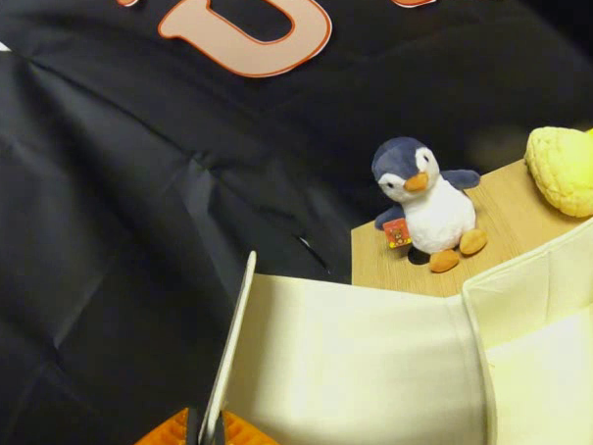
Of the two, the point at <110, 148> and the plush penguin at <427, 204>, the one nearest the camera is the plush penguin at <427, 204>.
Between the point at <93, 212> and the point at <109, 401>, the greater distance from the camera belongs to the point at <93, 212>.
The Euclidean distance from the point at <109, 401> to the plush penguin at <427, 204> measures 0.610 m.
